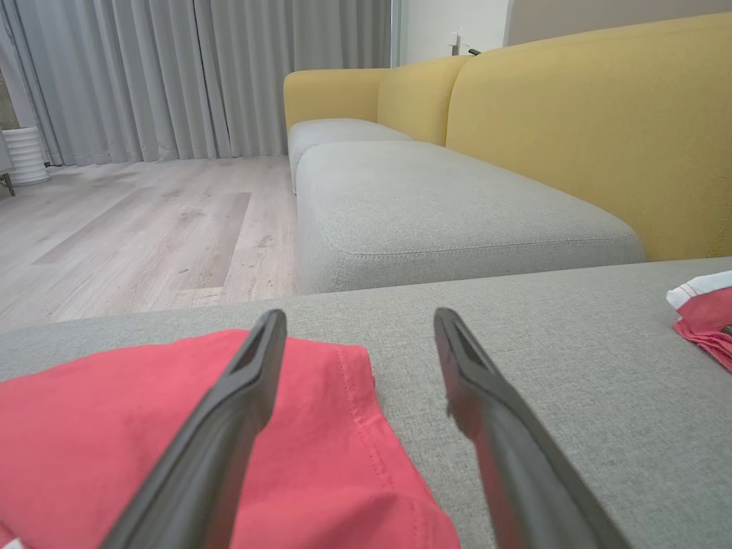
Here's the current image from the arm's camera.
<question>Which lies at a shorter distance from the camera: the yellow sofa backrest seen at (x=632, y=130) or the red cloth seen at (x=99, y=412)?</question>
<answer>That's the red cloth.</answer>
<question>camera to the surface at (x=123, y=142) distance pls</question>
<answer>Somewhere near 306 centimeters.</answer>
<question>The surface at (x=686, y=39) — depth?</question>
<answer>62 centimeters, roughly.</answer>
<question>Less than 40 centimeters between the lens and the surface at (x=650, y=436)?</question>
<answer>yes</answer>
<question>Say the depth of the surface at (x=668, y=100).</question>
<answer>63 centimeters.</answer>
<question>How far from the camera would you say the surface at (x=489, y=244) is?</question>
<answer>That's 57 centimeters.</answer>
